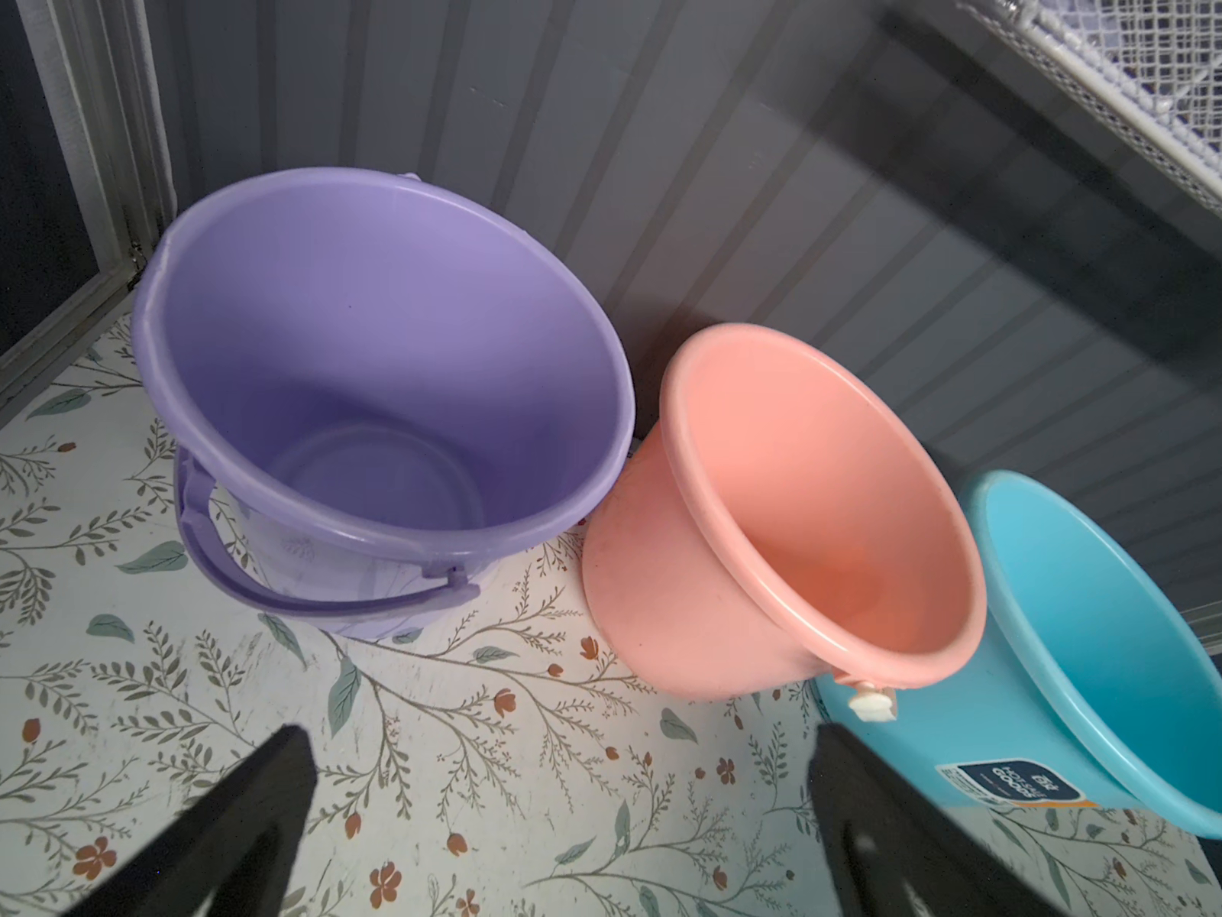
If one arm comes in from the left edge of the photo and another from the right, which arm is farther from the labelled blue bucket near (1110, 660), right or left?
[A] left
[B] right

[A] left

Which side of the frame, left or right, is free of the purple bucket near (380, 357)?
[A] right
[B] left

[A] right

